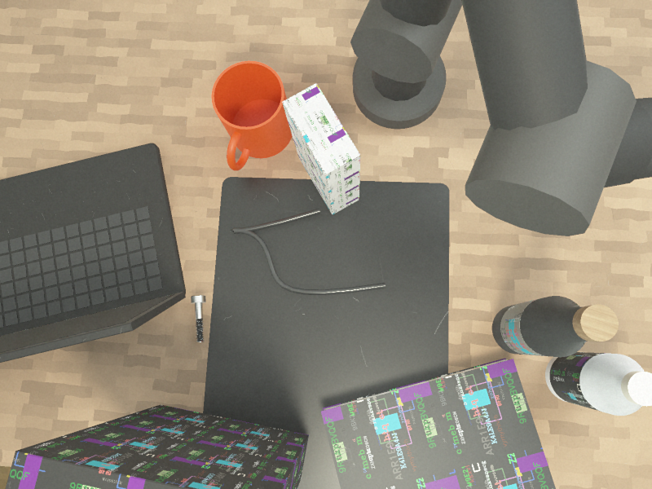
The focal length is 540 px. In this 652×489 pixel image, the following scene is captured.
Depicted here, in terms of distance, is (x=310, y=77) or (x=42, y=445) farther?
(x=310, y=77)

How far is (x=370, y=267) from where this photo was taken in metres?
0.692

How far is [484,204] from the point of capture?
1.412 ft

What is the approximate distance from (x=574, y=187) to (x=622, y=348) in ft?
1.286

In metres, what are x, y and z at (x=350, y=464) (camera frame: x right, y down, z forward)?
(0.027, 0.252, 0.620)

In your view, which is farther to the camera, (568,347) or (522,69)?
(568,347)

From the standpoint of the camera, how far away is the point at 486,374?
62.9 centimetres

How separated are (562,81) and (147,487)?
39.4 centimetres

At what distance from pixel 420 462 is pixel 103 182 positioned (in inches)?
20.89

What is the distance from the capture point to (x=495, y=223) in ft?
2.279

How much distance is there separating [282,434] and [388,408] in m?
0.127

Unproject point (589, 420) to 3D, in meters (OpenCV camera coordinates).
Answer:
(0.315, 0.210, 0.647)

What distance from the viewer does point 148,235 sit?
2.305 feet

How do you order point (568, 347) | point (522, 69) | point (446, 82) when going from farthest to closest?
1. point (446, 82)
2. point (568, 347)
3. point (522, 69)

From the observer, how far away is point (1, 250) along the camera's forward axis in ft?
2.327

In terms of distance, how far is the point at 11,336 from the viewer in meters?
0.642

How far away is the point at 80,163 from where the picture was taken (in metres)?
0.726

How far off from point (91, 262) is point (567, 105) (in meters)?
0.586

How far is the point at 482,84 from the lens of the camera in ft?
1.291

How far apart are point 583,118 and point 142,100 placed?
23.11 inches

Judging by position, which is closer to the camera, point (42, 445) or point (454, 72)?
point (42, 445)

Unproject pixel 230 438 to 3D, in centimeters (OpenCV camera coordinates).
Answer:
(-9.8, 19.9, 55.6)

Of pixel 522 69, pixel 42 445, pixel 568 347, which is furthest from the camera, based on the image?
pixel 568 347
